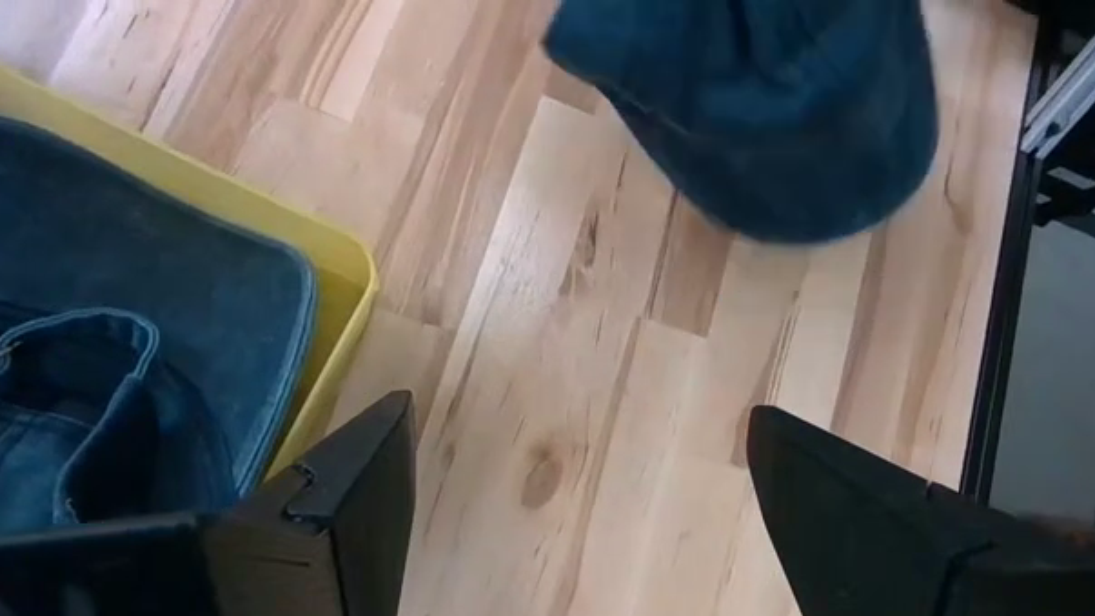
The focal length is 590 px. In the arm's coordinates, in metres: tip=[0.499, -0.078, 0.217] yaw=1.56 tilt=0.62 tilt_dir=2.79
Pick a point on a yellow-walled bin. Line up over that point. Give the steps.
Yellow-walled bin: pixel (340, 289)
Going straight down, the gripper lands at: (501, 457)
Error right in the image ~ -0.080 m
Error up in the image ~ 0.073 m
Image right, in the arm's axes = (cos(yaw), sin(yaw)) = (cos(1.56), sin(1.56)) = (0.011, 1.000)
Image up, in the arm's axes = (-sin(yaw), cos(yaw)) = (-1.000, 0.011)
Move = error right * image right + error up * image up = -0.080 * (0.011, 1.000) + 0.073 * (-1.000, 0.011) = (-0.074, -0.079) m
Goal = tip + move = (0.499, -0.078) + (-0.074, -0.079) = (0.425, -0.157) m
Distance to move = sqrt((-0.074)**2 + (-0.079)**2) = 0.108 m
Already lined up (within 0.02 m)? 0.108 >= 0.02, so no
